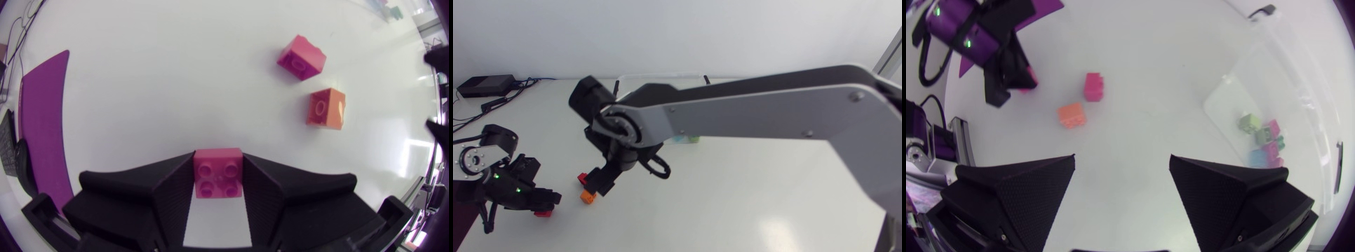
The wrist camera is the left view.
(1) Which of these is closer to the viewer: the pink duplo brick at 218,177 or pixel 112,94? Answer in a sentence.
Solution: Of the pink duplo brick at 218,177 and pixel 112,94, the shallower in depth is the pink duplo brick at 218,177.
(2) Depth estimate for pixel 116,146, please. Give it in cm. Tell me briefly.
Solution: From the viewpoint of this photo, pixel 116,146 is 12.9cm away.
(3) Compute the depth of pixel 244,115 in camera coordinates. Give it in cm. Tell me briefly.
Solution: The camera sees pixel 244,115 at a depth of 13.1cm.
